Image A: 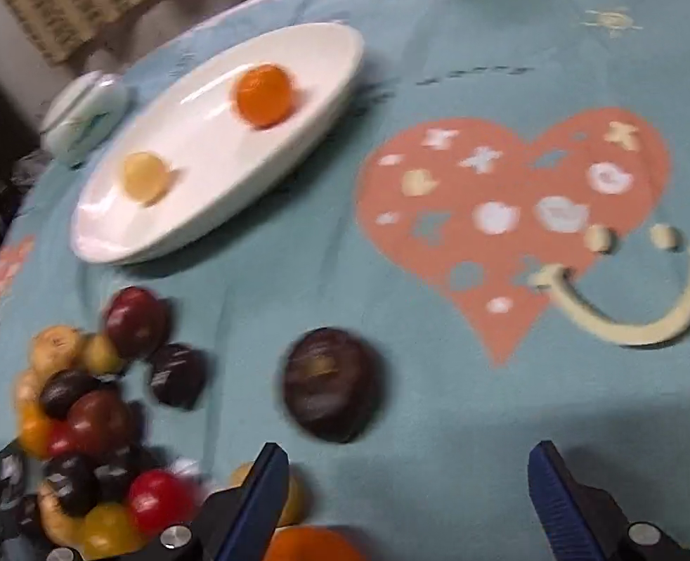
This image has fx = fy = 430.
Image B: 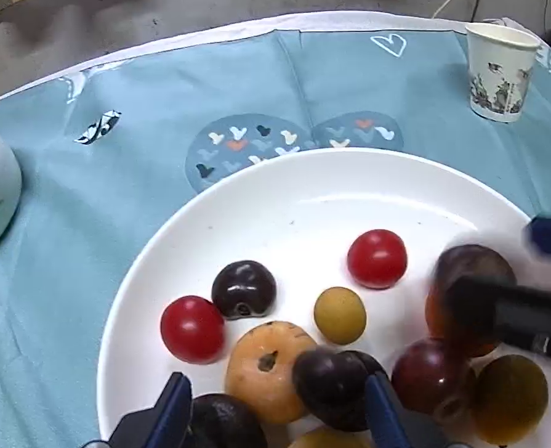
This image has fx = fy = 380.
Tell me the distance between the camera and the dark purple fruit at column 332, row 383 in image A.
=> Approximately 6.0 in.
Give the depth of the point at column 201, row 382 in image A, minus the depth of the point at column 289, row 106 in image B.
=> -4.5 in.
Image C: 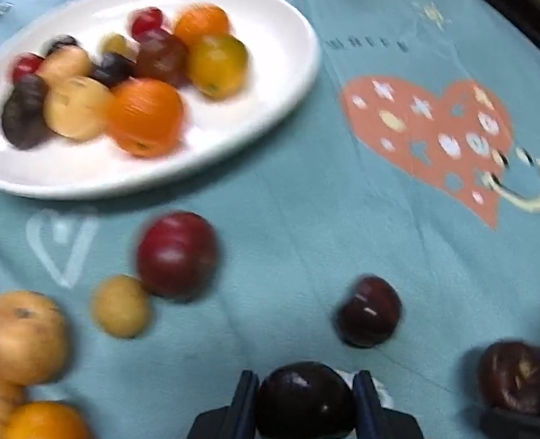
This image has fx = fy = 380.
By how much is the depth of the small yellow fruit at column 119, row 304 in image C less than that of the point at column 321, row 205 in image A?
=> 3.0 in.
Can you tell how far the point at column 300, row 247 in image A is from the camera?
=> Approximately 8.6 in.
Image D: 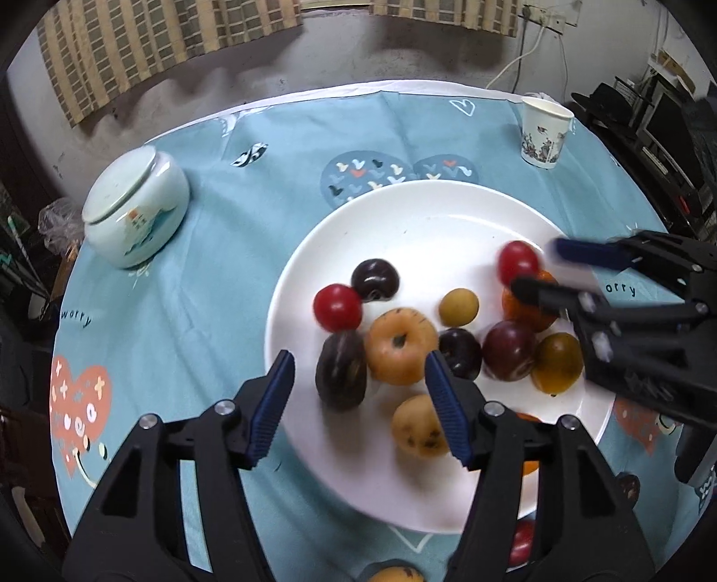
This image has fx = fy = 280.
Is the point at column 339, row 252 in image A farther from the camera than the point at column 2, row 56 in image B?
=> Nope.
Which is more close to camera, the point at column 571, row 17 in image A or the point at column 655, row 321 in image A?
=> The point at column 655, row 321 in image A.
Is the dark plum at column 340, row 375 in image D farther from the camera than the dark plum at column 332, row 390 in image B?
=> Yep.
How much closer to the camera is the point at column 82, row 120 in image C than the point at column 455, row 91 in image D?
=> 6.3 in.
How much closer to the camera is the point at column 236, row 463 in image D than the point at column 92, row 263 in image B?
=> 6.5 in.
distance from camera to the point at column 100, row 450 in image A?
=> Approximately 7.3 in.
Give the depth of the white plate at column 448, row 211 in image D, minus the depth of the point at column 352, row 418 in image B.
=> 4.3 in.
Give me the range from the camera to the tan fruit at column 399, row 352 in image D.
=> Approximately 5.7 in.
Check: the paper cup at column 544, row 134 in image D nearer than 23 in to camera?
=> Yep.
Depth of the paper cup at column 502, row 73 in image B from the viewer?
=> Approximately 10.5 in.
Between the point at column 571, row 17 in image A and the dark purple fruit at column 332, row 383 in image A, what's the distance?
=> Approximately 12.0 in.
